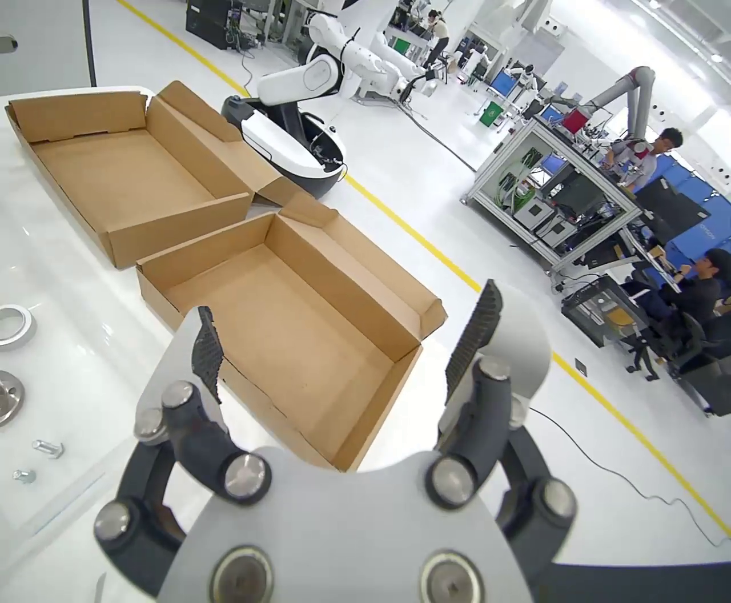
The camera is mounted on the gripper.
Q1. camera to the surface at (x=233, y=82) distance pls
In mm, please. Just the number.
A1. 2313

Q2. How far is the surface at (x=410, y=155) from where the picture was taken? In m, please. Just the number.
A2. 2.889

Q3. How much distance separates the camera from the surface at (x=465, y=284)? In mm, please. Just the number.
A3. 1977

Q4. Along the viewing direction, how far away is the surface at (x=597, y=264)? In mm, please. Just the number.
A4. 2508

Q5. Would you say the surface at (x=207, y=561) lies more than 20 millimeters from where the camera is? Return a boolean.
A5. true

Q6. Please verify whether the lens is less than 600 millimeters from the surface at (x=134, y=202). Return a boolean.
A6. true

